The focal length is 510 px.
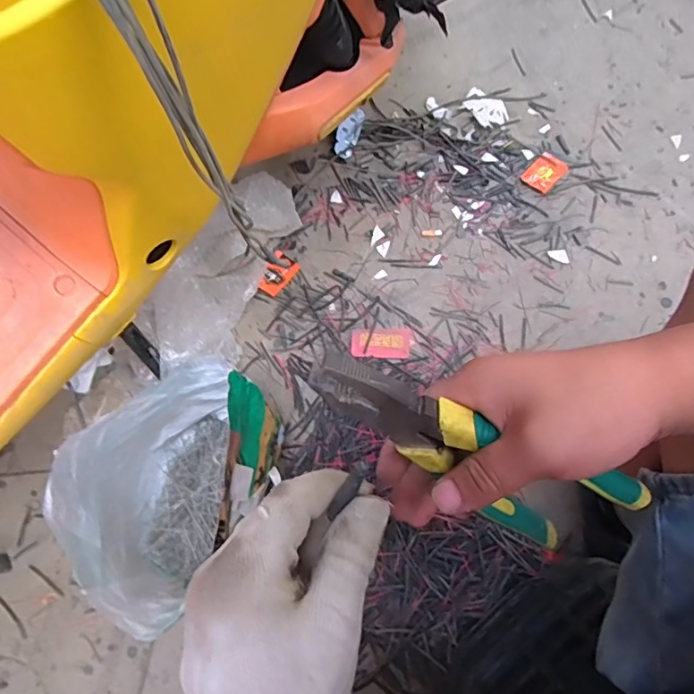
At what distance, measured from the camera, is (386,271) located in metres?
0.82

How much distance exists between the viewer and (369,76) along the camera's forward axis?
0.67 m

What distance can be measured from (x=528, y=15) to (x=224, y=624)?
1.14 metres

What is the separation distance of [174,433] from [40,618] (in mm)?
311

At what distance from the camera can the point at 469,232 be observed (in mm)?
839

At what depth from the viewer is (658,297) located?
2.561 feet

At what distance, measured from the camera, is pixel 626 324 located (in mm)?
786

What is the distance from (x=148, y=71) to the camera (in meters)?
0.31

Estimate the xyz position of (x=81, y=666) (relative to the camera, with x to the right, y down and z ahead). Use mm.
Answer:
(-353, 428, 697)

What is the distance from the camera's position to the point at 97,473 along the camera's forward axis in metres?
0.58

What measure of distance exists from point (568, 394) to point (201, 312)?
25.79 inches

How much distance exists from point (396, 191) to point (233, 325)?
1.167 feet

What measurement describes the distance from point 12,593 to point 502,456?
780 millimetres

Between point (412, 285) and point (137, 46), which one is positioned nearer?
point (137, 46)

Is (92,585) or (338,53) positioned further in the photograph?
(338,53)

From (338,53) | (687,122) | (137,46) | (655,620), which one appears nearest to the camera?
(137,46)

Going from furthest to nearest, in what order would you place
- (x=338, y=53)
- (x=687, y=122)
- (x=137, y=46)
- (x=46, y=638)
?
(x=687, y=122)
(x=46, y=638)
(x=338, y=53)
(x=137, y=46)

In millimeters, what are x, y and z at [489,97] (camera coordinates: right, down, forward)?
(259, -449, 902)

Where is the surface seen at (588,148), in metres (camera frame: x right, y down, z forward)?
(0.426, -0.349, 0.872)

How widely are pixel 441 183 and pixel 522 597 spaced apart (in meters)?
0.65

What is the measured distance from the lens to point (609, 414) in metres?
0.22

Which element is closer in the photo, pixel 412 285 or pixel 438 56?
pixel 412 285

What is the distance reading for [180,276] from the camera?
0.79 meters
